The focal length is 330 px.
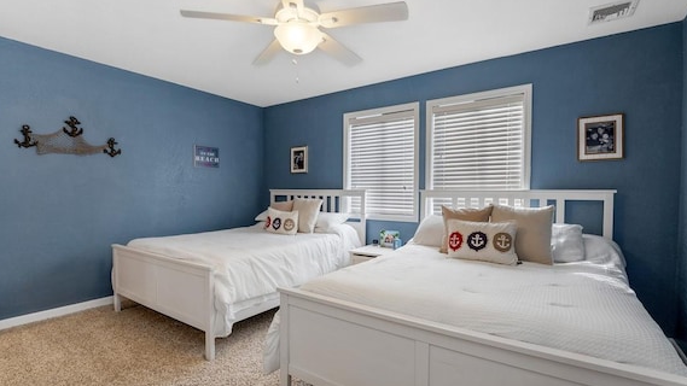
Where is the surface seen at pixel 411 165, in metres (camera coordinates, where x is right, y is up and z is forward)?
(0.74, 0.29, 3.62)

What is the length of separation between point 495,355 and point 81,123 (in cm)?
381

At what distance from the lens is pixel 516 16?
2345mm

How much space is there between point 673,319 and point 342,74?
11.3 feet

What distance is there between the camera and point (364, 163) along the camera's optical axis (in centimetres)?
400

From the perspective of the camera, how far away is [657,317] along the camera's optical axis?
245 centimetres

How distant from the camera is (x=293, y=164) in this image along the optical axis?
4.56 m

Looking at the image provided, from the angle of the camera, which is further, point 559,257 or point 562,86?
point 562,86

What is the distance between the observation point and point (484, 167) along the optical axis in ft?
10.4

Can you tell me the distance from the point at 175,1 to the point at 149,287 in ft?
7.14

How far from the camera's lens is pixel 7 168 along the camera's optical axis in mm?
2761

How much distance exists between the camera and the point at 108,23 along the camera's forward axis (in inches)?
99.0

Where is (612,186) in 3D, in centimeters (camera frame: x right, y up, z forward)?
(213, 5, 259)

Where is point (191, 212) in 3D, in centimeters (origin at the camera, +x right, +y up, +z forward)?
(-185, -25, 403)

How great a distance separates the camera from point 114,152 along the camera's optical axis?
132 inches

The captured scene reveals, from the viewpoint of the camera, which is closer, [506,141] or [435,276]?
[435,276]

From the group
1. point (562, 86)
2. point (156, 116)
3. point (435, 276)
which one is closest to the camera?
point (435, 276)

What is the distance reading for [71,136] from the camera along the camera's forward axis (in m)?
3.09

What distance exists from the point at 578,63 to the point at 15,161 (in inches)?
187

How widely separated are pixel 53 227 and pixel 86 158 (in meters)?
0.68

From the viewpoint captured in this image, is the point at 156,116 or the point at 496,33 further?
the point at 156,116

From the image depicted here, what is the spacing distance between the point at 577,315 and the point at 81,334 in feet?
10.9

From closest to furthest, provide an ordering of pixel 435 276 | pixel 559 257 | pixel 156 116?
pixel 435 276
pixel 559 257
pixel 156 116
